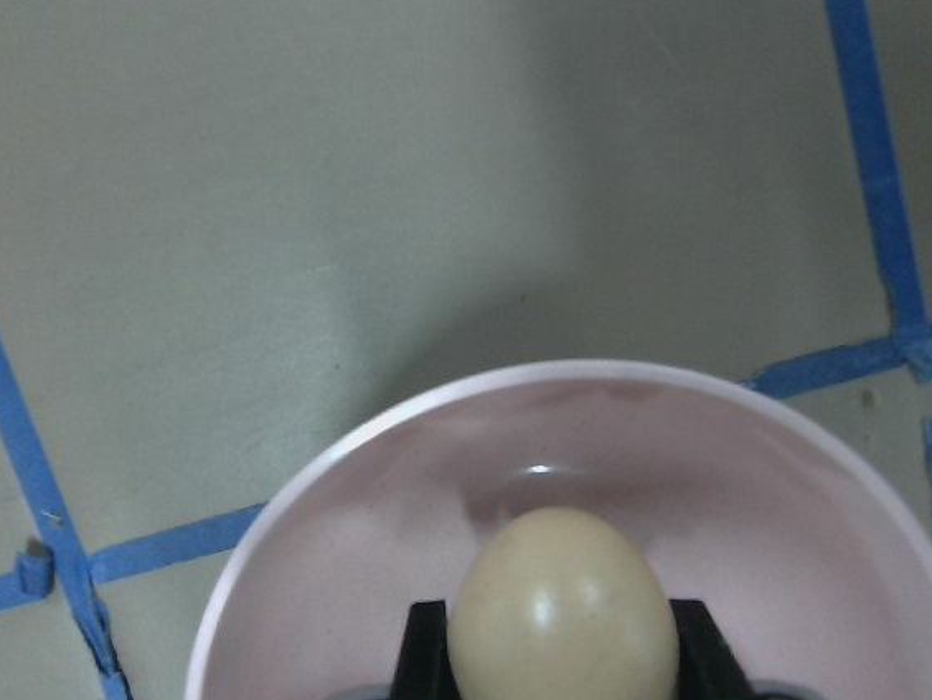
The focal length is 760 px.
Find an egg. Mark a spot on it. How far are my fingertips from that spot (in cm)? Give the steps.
Where the fingertips would meet: at (555, 648), depth ≈ 16.0 cm
Egg: at (563, 636), depth ≈ 13.5 cm
Forward = object depth − fingertip depth = 13.5 − 16.0 = -2.5 cm
Right of the fingertips ≈ 0.0 cm
Down from the fingertips ≈ -1.1 cm
Total distance = √(forward² + right² + down²) = √((-2.5)² + 0.0² + (-1.1)²) = 2.7 cm
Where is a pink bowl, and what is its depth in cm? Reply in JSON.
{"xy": [757, 519], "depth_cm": 19.8}
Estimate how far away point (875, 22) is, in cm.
19.0
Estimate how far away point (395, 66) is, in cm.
19.1
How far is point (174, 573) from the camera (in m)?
0.211
